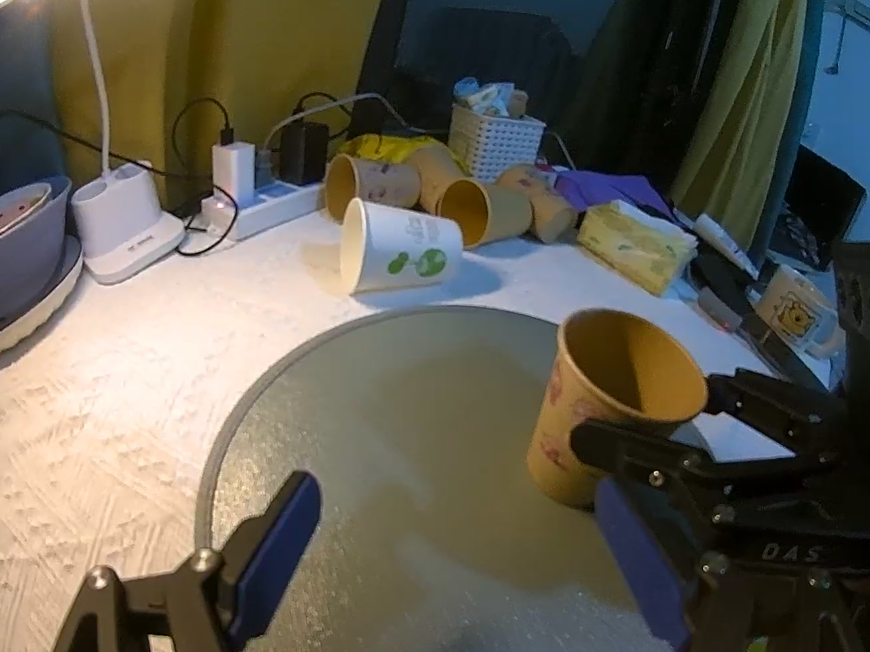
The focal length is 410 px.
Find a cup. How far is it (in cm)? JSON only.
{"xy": [389, 247], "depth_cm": 27.4}
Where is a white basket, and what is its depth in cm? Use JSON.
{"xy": [489, 145], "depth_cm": 45.4}
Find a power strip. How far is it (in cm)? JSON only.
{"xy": [278, 202], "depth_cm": 35.7}
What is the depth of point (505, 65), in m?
0.608
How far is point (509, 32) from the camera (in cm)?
55.0
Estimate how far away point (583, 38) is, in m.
0.701
